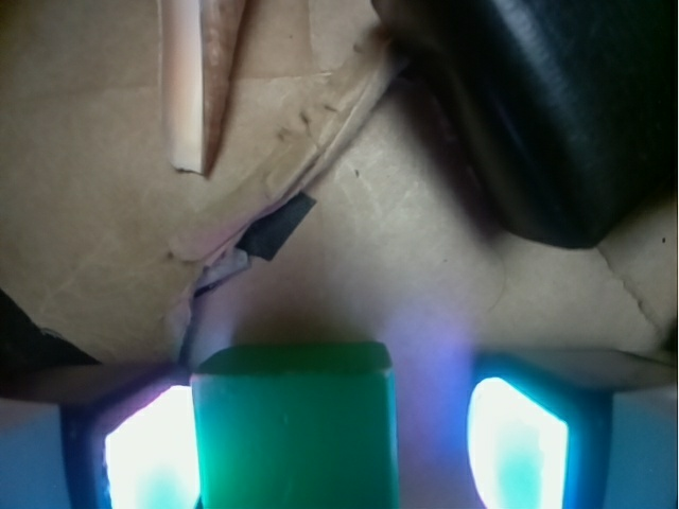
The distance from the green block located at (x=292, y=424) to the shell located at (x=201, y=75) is 2 inches.
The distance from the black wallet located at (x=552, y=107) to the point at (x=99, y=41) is 3 inches.
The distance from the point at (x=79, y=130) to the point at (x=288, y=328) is 2 inches.
